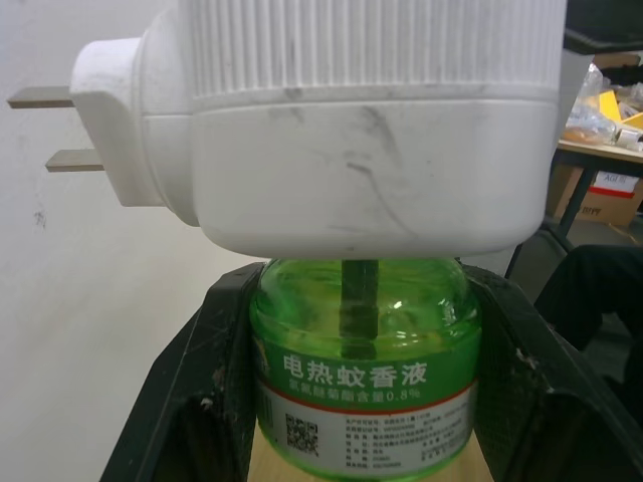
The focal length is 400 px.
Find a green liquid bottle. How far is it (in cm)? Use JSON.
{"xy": [332, 372], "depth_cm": 5.9}
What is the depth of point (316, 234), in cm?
5.3
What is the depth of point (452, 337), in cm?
6.3
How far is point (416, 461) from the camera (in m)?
0.063
